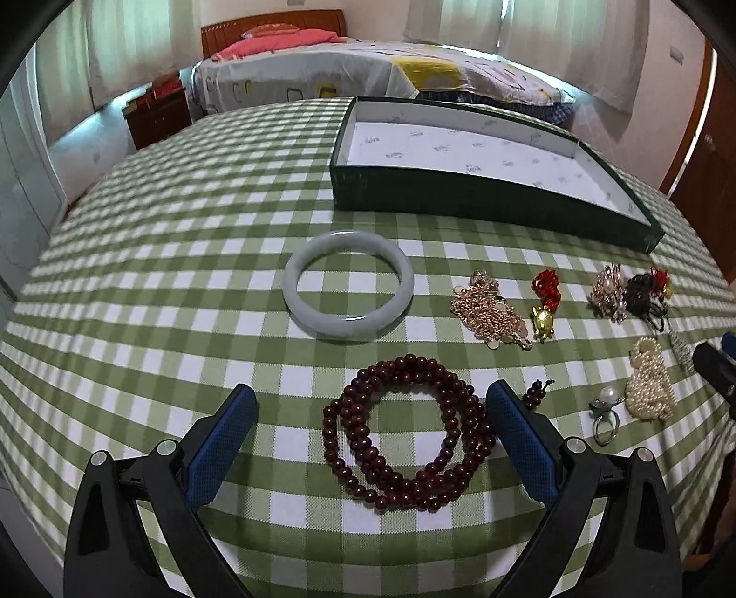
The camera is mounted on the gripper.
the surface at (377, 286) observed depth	15 cm.
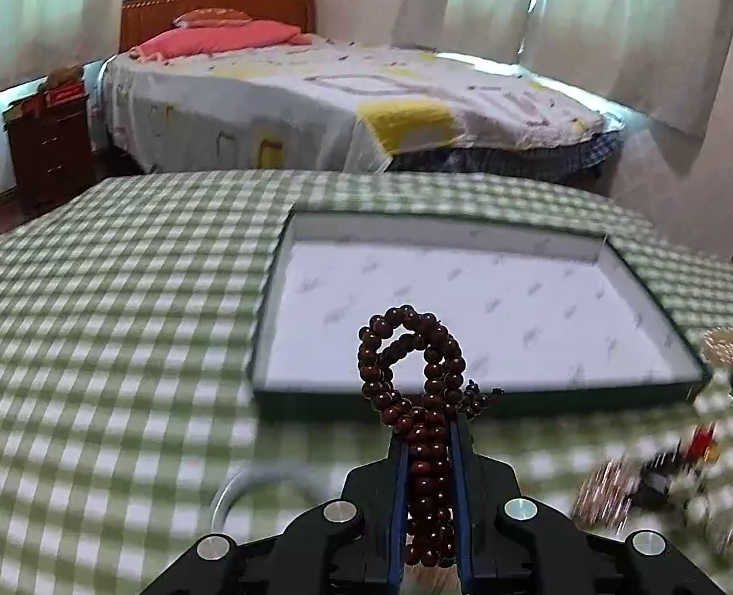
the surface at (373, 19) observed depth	213 cm.
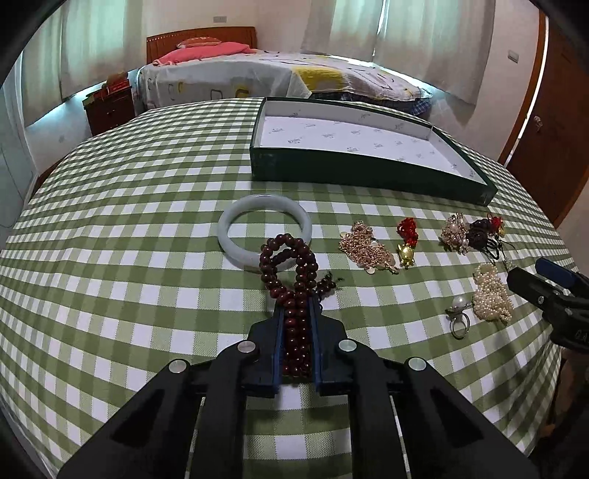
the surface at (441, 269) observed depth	16 cm.
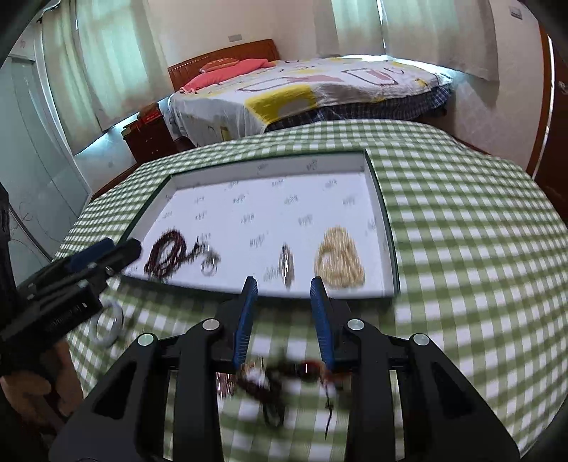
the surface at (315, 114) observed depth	61 cm.
